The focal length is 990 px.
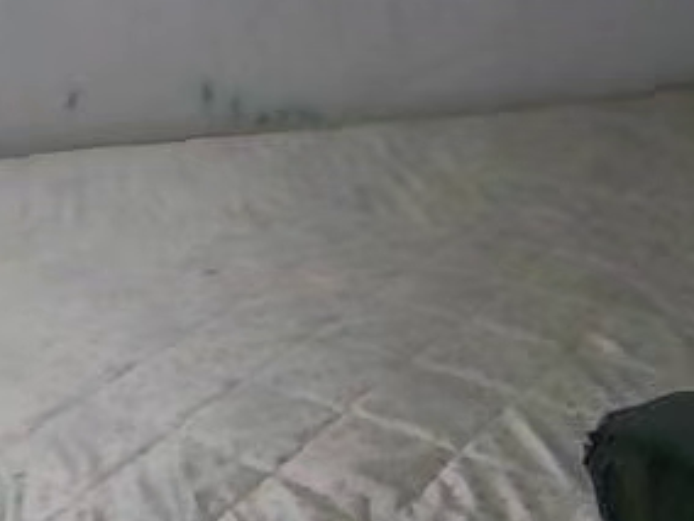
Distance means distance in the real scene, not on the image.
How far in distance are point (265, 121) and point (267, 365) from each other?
2.263 ft

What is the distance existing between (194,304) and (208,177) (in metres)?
0.362

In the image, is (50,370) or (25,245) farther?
(25,245)

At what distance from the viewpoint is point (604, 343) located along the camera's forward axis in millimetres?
910

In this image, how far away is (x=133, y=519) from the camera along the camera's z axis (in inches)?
26.50

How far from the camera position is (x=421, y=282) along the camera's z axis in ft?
3.351

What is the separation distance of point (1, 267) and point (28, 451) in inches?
14.33

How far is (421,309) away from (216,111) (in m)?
0.625

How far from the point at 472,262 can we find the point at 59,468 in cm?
50.0

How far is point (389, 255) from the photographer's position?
1.077 m

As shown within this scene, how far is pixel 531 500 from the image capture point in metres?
0.703

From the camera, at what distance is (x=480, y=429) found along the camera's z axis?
78.1 cm

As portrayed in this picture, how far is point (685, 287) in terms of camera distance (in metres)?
1.013

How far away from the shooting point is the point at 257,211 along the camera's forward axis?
1196 millimetres

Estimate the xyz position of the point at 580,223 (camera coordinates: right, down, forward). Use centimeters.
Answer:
(24.9, -3.7, 114.9)

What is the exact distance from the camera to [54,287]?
1.013 m

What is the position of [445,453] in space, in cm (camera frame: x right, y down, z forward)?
(7.3, 14.4, 75.3)

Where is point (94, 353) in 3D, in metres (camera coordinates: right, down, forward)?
(-0.230, 0.084, 0.886)

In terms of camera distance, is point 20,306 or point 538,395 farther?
point 20,306

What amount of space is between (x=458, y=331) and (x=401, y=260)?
0.159 meters
